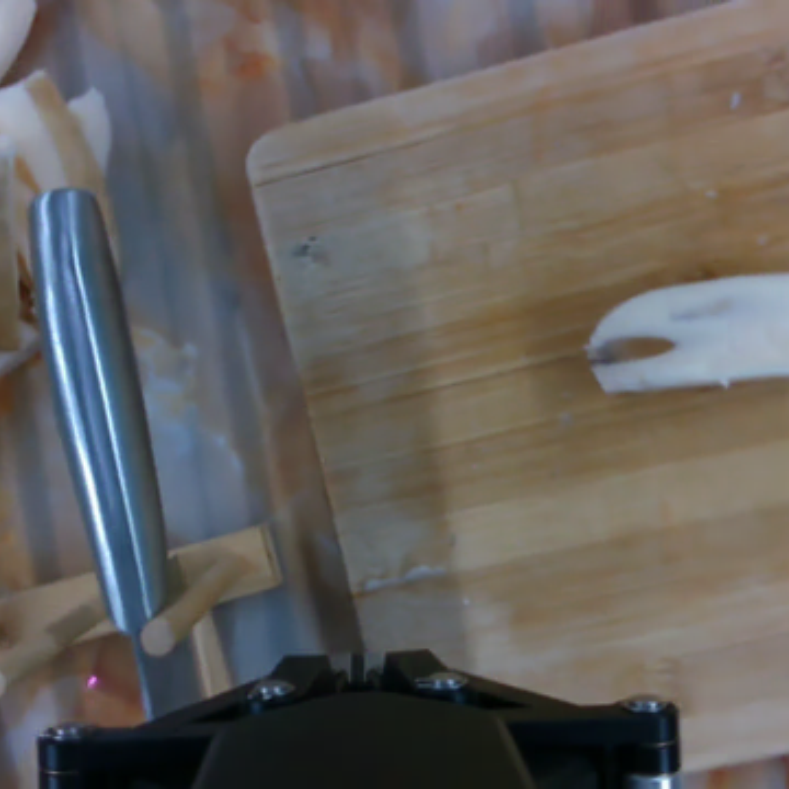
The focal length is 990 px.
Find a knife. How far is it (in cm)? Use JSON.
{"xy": [106, 472], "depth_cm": 25.3}
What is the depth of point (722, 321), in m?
0.29
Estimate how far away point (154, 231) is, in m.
0.35
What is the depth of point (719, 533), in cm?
31.7
